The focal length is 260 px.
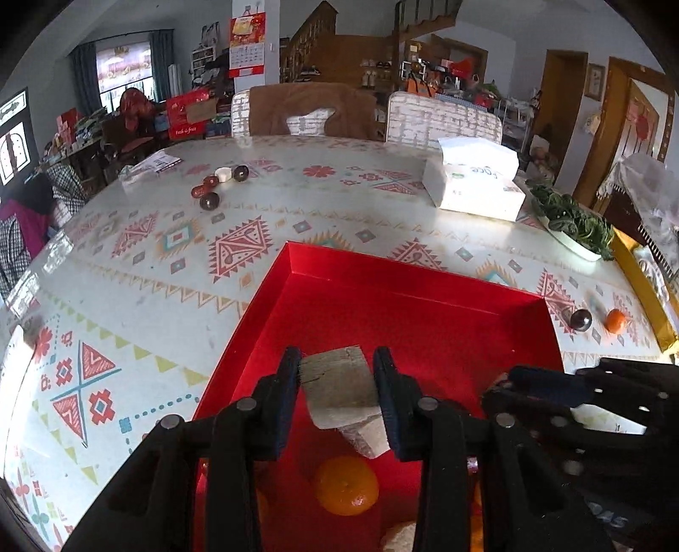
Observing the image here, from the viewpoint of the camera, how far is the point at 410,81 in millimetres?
1759

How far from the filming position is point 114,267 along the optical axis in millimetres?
231

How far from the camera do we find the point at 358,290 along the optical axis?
0.715 ft

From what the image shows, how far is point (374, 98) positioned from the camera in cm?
64.8

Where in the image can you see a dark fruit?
[580,319]

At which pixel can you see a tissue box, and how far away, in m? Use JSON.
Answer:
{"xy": [475, 178], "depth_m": 0.288}

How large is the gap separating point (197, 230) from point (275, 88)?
2.155 ft

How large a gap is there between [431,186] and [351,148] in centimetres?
23.3

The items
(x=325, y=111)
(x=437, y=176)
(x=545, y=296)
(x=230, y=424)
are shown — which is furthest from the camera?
(x=325, y=111)

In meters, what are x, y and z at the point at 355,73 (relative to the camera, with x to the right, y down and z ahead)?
(0.237, -2.829, 2.620)

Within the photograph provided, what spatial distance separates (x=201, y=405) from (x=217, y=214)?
0.26 meters

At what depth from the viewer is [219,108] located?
193.3cm

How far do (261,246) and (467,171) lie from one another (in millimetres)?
278

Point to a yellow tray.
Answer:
(641,280)

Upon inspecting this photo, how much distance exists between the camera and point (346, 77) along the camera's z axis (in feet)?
8.70

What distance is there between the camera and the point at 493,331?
19.3 cm

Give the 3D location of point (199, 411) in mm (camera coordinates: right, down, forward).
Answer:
(-74, 67, 114)

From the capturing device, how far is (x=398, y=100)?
0.64m

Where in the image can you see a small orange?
(615,321)

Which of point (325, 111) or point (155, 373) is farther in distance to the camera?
point (325, 111)

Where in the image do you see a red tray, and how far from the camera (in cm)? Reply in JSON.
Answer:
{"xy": [425, 289], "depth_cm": 20.6}

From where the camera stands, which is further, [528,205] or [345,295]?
[528,205]

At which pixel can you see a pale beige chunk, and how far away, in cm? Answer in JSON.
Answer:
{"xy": [335, 382], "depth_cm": 10.3}
